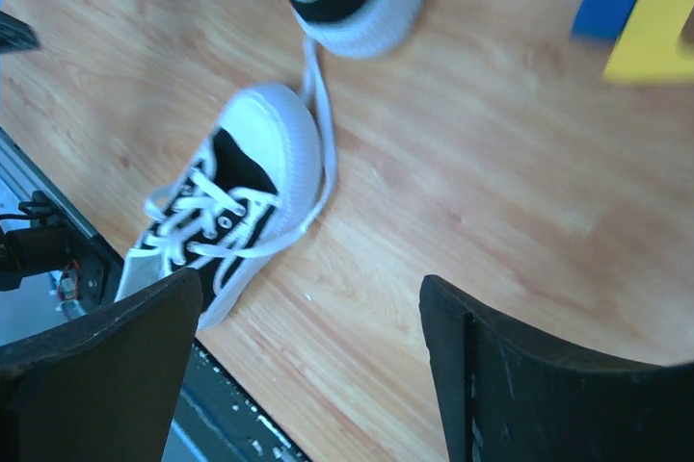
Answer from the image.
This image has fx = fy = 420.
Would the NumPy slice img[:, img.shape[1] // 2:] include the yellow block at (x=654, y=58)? yes
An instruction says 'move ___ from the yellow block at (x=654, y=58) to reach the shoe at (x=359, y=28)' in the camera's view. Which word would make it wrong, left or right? right
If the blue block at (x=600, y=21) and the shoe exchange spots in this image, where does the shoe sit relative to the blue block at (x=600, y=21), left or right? right
